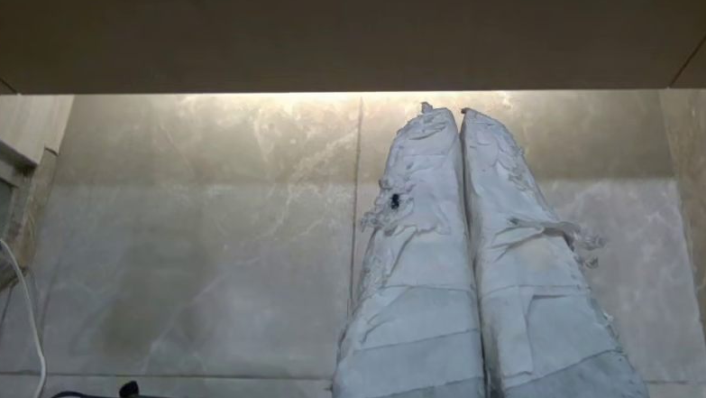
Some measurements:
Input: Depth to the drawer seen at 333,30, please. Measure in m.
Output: Close to 0.730 m.
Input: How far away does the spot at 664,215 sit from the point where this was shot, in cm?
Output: Somewhere near 95.1 cm.
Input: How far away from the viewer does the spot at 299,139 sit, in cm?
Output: It's 108.8 cm away.
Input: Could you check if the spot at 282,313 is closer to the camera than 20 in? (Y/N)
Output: N
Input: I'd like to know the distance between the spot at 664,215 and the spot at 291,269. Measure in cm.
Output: approx 64.0 cm
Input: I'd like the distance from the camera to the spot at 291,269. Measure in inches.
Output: Maybe 39.6 in.
